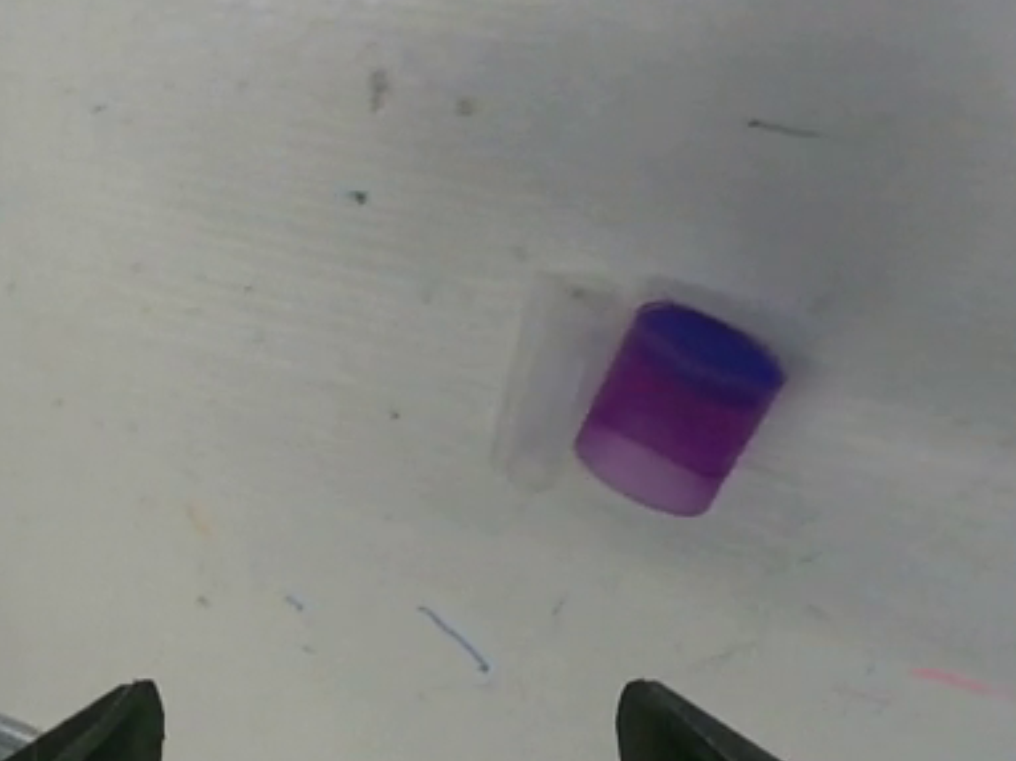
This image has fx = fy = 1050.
**Question:** How wide is the purple pen cap at x=691, y=383, for grasping purposes? Answer in inches. Leave out the unit.
**Answer:** 1.0

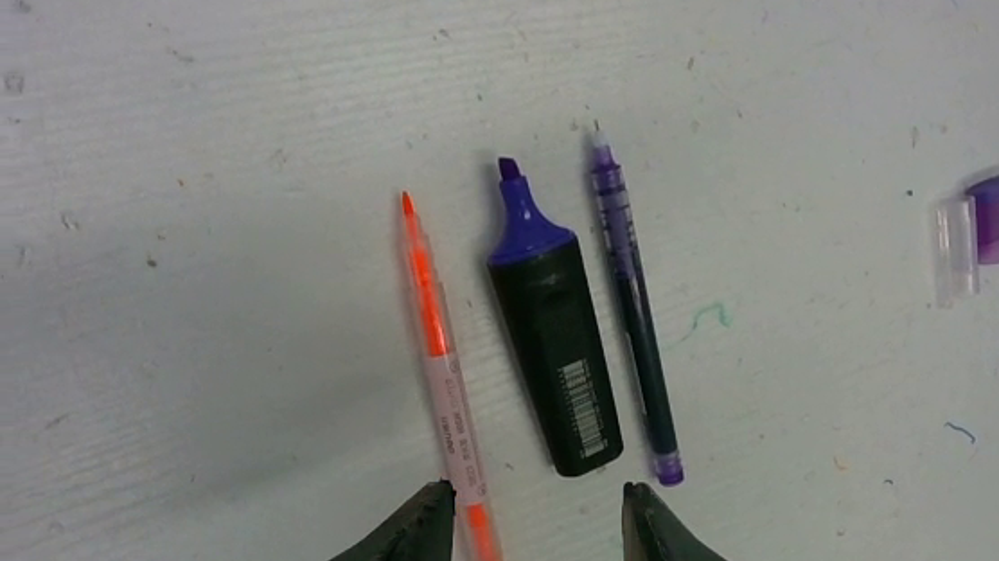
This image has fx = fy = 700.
**Question:** How wide is the black highlighter at x=536, y=270, for grasping purposes? Answer in inches. Leave out the unit.
**Answer:** 1.0

